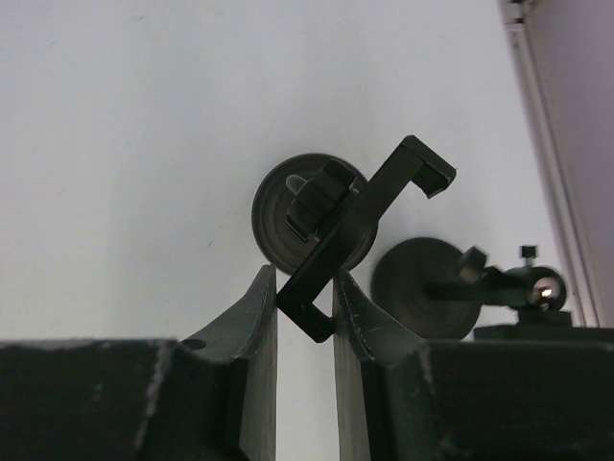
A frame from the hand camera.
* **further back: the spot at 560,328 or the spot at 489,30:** The spot at 489,30.
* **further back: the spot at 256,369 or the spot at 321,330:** The spot at 321,330.
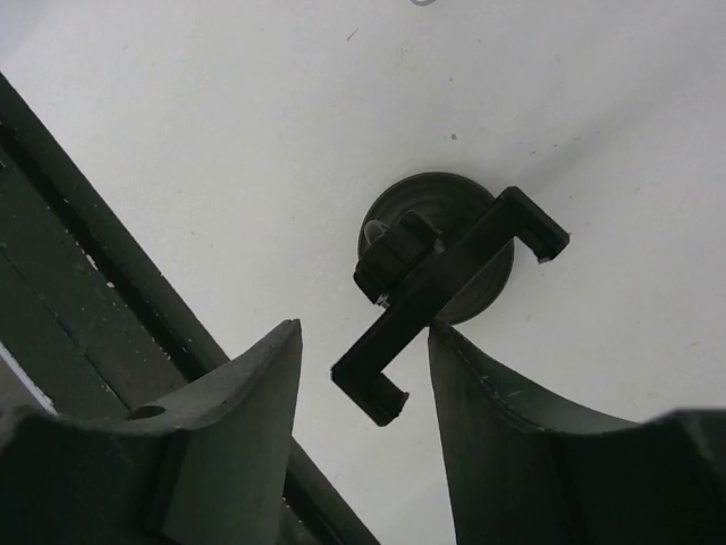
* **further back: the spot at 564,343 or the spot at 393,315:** The spot at 564,343.
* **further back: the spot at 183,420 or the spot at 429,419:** The spot at 429,419.
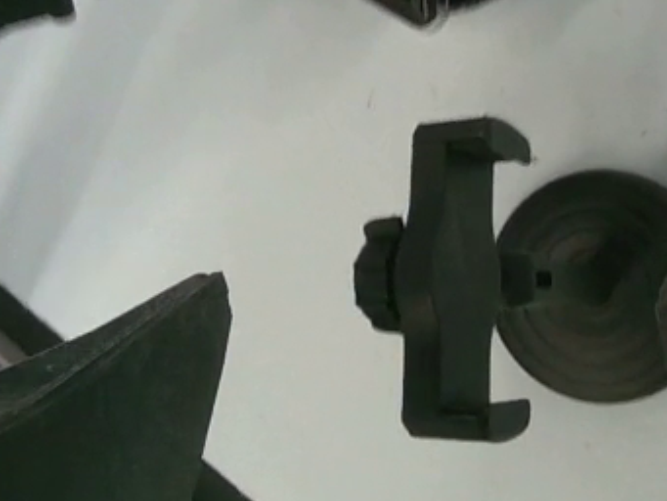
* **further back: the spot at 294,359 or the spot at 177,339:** The spot at 294,359.
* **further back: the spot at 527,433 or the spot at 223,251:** The spot at 223,251.
